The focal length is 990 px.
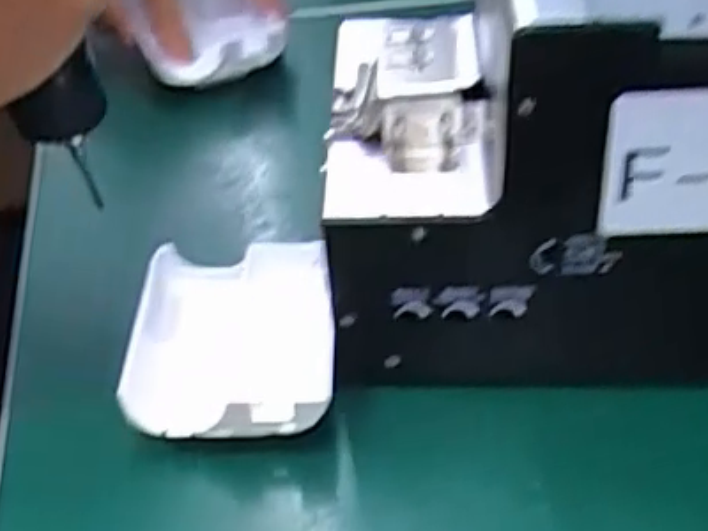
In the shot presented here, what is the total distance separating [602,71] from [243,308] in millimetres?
183

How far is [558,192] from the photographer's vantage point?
296 millimetres

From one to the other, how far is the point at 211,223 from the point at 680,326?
0.208m

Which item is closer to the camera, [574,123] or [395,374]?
[574,123]

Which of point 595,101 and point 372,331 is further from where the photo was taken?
point 372,331

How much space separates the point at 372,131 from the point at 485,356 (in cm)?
8.8

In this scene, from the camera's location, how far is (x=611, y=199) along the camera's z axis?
0.295 metres

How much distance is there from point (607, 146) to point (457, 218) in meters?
0.052

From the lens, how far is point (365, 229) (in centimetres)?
31.1

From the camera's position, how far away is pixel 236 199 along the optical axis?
1.449 feet

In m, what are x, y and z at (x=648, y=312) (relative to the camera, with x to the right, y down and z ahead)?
(0.099, 0.016, 0.331)

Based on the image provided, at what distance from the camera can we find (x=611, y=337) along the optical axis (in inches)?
13.36

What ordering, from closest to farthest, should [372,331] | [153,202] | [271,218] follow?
[372,331] → [271,218] → [153,202]

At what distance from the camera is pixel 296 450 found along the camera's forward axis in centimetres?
34.2

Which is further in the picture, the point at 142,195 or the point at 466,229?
the point at 142,195

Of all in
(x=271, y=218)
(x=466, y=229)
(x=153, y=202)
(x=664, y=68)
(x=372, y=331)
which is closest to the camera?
(x=664, y=68)

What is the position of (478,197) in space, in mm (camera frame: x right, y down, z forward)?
(39, -21, 305)

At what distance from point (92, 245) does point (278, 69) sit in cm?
12.9

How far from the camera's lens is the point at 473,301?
32.8cm

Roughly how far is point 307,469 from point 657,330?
0.129 meters

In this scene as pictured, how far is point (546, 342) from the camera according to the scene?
1.122ft

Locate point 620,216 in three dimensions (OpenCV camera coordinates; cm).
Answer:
(8.1, -1.5, 30.1)

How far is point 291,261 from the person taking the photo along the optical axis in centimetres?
38.3
